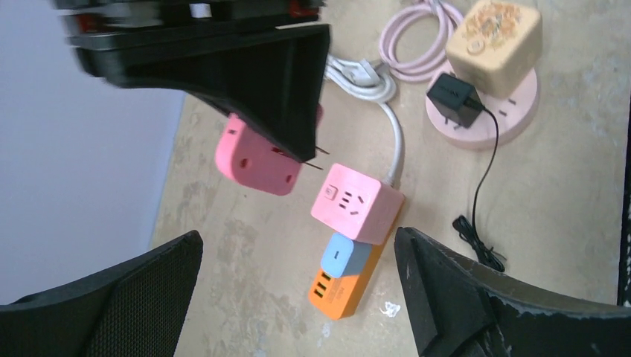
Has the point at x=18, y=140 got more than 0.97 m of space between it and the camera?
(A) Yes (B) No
B
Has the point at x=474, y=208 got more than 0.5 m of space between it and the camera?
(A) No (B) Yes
A
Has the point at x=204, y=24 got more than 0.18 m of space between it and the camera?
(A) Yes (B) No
B
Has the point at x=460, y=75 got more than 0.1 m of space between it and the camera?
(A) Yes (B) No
A
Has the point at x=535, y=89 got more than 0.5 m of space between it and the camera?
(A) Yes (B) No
B
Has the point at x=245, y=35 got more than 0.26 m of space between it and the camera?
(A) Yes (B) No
B
